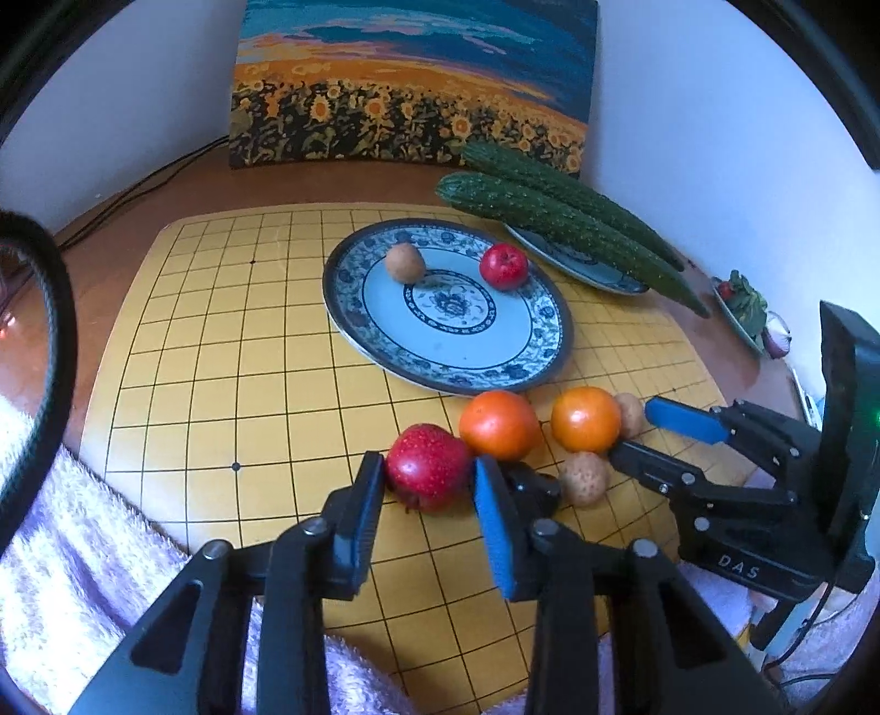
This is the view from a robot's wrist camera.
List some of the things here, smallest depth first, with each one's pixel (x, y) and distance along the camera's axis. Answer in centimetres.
1. orange fruit: [502, 425], 12.2 cm
2. orange fruit: [587, 418], 13.8 cm
3. blue and white plate: [449, 331], 18.0 cm
4. green cucumber: [483, 196], 21.9 cm
5. blue and white plate: [581, 266], 26.5 cm
6. green cucumber: [496, 160], 27.6 cm

